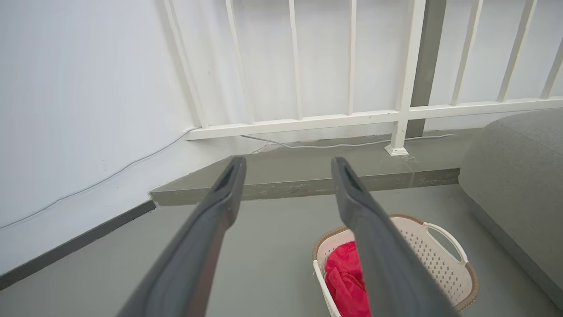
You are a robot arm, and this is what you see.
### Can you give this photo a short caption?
Gripper above a laundry basket near white railings

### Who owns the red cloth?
Can't tell from the photo.

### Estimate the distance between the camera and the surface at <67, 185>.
About 0.666 m

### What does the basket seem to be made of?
It seems to be made of plastic.

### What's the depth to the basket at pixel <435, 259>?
About 0.461 m

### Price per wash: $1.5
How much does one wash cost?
$1.5

